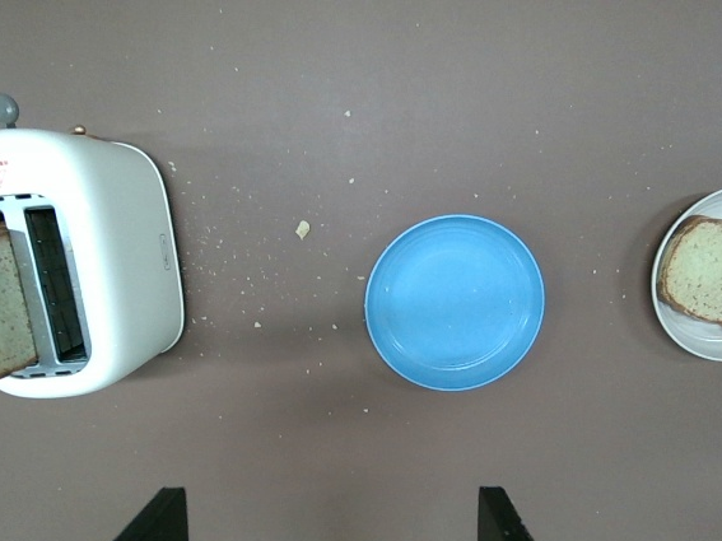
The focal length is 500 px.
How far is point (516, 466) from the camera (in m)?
0.611
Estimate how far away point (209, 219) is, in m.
0.547
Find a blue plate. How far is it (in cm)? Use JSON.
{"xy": [455, 301], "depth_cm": 56.3}
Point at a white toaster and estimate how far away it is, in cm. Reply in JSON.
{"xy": [120, 262], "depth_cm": 41.7}
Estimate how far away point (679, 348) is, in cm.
58.1
